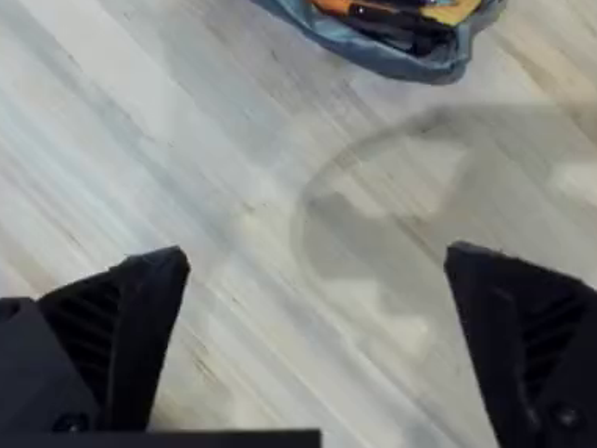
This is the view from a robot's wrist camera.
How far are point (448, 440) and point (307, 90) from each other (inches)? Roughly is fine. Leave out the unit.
12
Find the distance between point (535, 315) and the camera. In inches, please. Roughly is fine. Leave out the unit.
5
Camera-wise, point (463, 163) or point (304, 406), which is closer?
point (463, 163)
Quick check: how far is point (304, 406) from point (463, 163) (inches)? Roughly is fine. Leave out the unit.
9
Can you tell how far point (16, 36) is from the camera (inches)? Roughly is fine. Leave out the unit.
18
